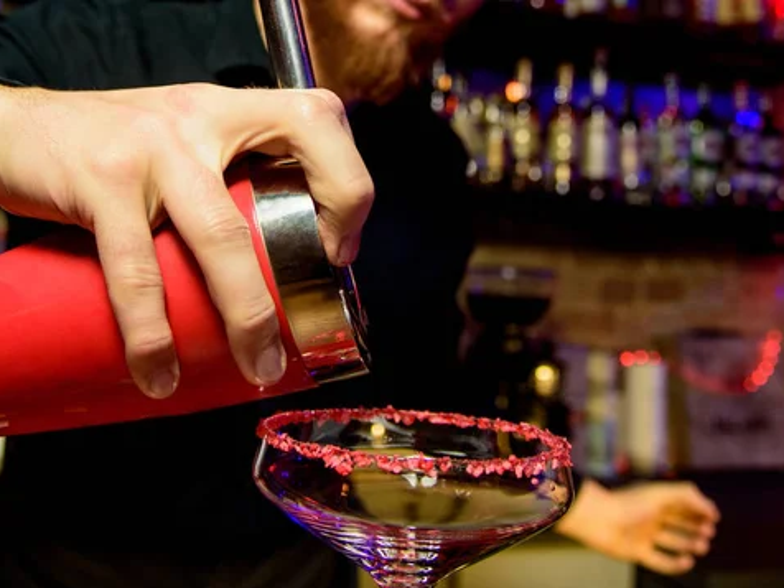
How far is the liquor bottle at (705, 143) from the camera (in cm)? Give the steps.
Endpoints: (706, 85), (706, 204)
Physical size ≈ 35.4 cm
Size in pixels = 204 - 85 = 119 px
Focal length ≈ 760 px
Distance = focal length · physical size / size in pixels = 760 · 35.4 / 119 = 226.1 cm
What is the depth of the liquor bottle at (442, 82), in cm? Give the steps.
Endpoints: (442, 59), (440, 114)
Physical size ≈ 15.4 cm
Size in pixels = √((442 - 440)² + (114 - 59)²) = 55 px
Distance = focal length · physical size / size in pixels = 760 · 15.4 / 55 = 212.8 cm
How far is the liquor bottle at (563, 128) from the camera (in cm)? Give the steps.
Endpoints: (566, 63), (559, 194)
Physical size ≈ 37.0 cm
Size in pixels = √((566 - 559)² + (194 - 63)²) = 131 px
Distance = focal length · physical size / size in pixels = 760 · 37.0 / 131 = 214.7 cm
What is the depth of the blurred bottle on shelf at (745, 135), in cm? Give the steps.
Endpoints: (747, 83), (740, 204)
Physical size ≈ 36.7 cm
Size in pixels = √((747 - 740)² + (204 - 83)²) = 121 px
Distance = focal length · physical size / size in pixels = 760 · 36.7 / 121 = 230.5 cm
